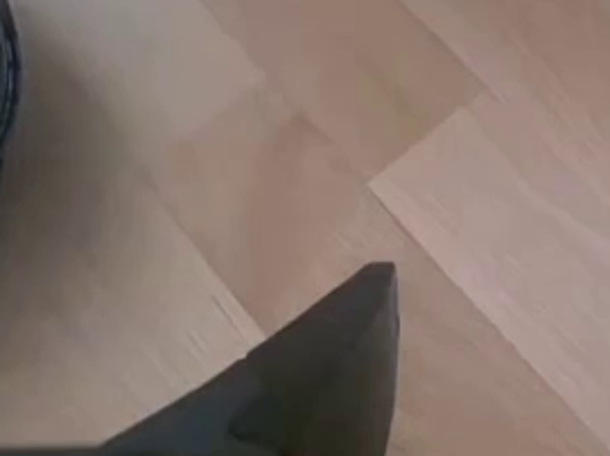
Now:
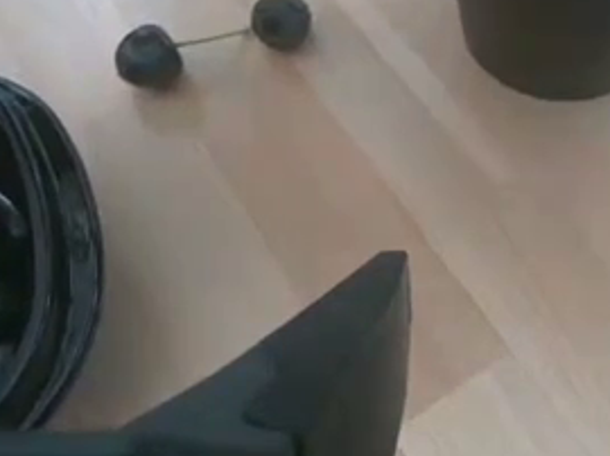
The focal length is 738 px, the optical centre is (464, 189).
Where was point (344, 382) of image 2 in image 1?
on the gripper
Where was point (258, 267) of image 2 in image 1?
[200, 33]
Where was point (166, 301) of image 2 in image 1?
[103, 80]
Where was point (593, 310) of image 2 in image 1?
[573, 37]
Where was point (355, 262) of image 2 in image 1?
[307, 16]
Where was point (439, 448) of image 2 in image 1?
[419, 192]
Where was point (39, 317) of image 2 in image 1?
out of view
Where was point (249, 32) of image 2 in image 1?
out of view
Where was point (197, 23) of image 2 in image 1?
out of view
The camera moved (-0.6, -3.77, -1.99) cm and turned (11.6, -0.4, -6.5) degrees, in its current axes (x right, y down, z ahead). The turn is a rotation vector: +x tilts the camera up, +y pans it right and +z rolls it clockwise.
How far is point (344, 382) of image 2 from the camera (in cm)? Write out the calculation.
In image 1: it moves with the camera, so can't triangulate
Depth ≈ 7.4 cm
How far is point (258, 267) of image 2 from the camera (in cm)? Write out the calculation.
In image 1: (200, 33)
Lens distortion: small
Corrected for the turn = (200, 33) rotated by (-11.6, 0.4, 6.5) degrees = (223, 157)
Shift in y = 157 - 267 = -110 px
Pixels from centre = 157 - 189 = -32 px
Depth = (focal length × move down - pixels from centre × move ahead) / shift = (738 × (-3.77) - (-32) × (-1.99)) / (-110) = (-2782.26 - 63.68) / (-110) = -2845.94 / (-110) = 25.9 cm
